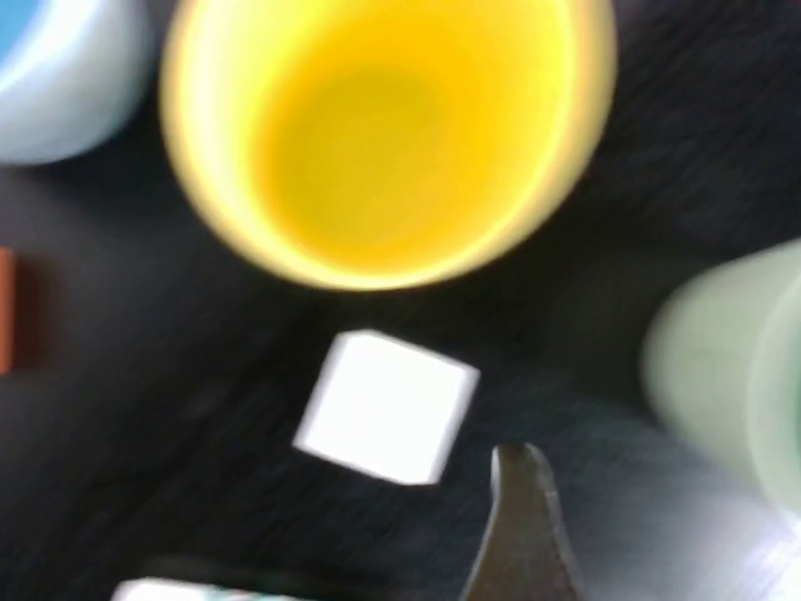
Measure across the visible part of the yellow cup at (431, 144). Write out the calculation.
True span ≈ 13.1 cm
Edges: (168, 144), (593, 144)
Span in the image = 593 - 168 = 425 px
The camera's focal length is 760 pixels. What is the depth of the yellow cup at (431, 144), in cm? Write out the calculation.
Depth = focal length × true span / span in the image = 760 × 13.1 / 425 = 23.4 cm
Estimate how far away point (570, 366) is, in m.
0.238
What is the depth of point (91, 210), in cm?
23.5
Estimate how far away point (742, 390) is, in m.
0.168
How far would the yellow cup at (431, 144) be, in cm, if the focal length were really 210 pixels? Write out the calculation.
Depth = focal length × true span / span in the image = 210 × 13.1 / 425 = 6.5 cm
